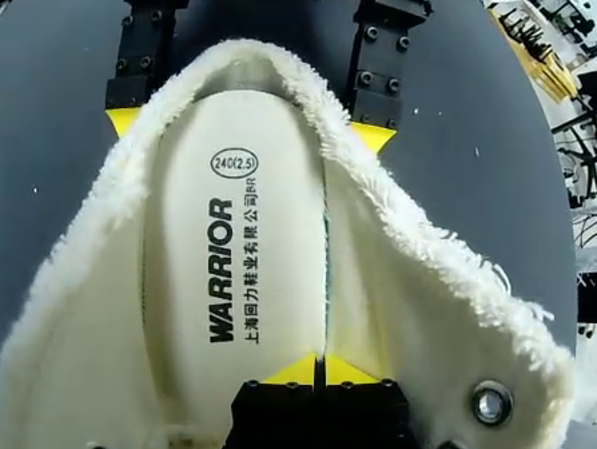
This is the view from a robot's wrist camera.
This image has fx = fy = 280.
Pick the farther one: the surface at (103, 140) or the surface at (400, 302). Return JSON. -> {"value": "surface at (103, 140)"}
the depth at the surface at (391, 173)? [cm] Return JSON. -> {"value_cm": 13.8}
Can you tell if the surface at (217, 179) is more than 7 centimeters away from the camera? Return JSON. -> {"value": true}
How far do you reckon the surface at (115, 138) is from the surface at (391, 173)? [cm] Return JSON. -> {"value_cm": 14.4}
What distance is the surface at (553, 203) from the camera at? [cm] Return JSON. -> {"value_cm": 16.9}
